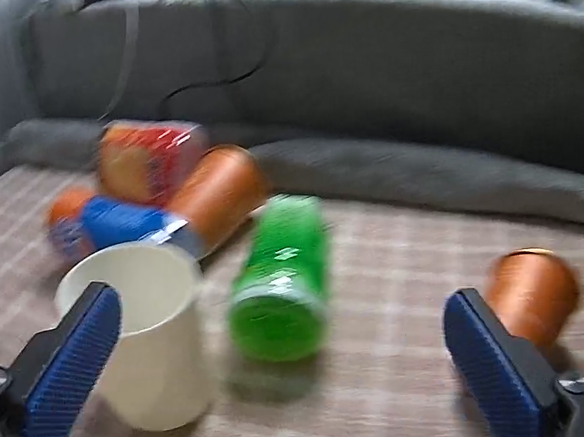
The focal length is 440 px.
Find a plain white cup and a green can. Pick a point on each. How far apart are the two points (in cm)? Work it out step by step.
Plain white cup: at (156, 383), depth ≈ 19.9 cm
Green can: at (277, 306), depth ≈ 24.4 cm
Offset across the image ≈ 6.9 cm
Depth offset = 24.4 - 19.9 = 4.5 cm
Total distance = √(offset across the image² + depth offset²) = √(6.9² + 4.5²) = 8.2 cm
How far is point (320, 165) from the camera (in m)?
0.427
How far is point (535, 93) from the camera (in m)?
0.372
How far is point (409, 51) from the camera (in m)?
0.394
